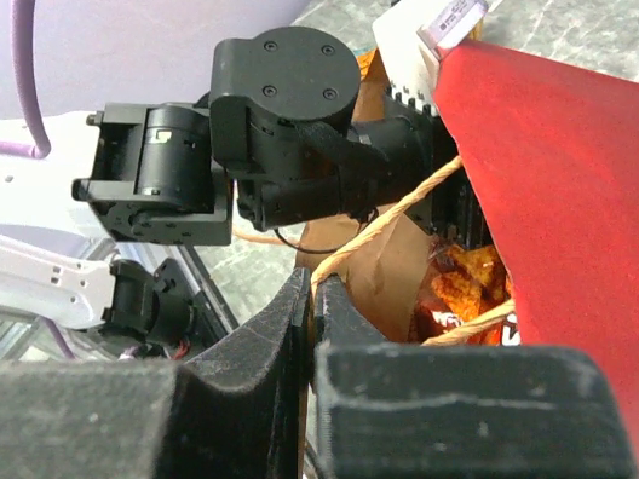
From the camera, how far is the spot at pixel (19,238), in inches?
Roughly 30.0 in
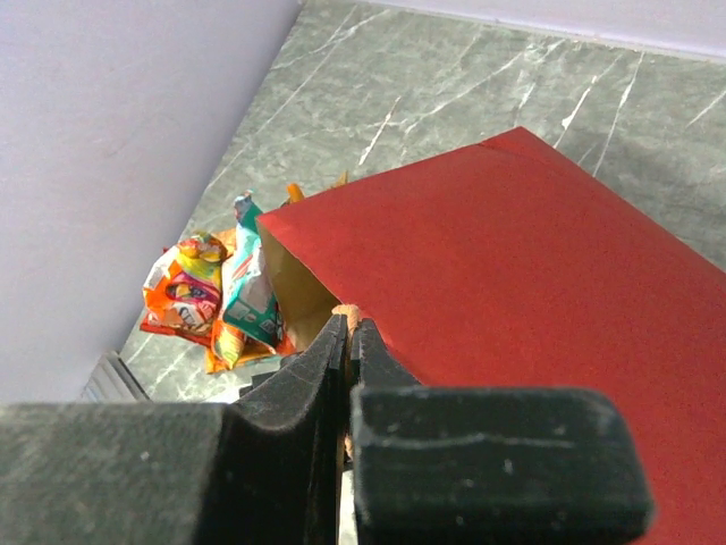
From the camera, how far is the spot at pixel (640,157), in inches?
Roughly 16.8 in
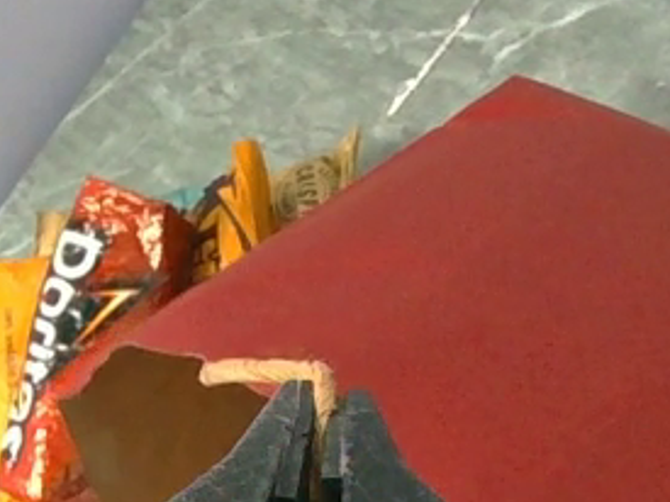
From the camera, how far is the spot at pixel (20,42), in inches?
Roughly 30.2 in
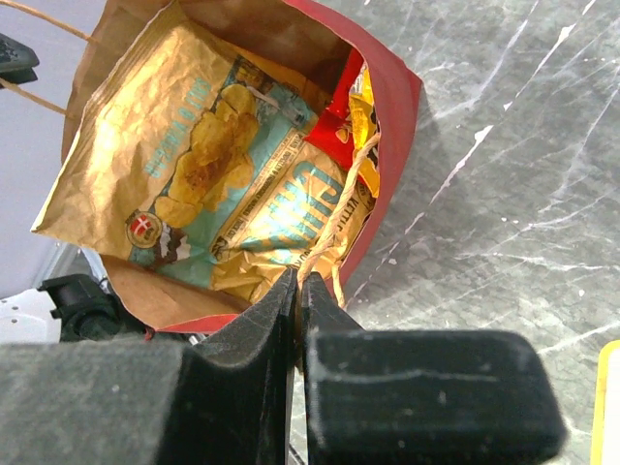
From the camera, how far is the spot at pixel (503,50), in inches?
Roughly 15.5 in
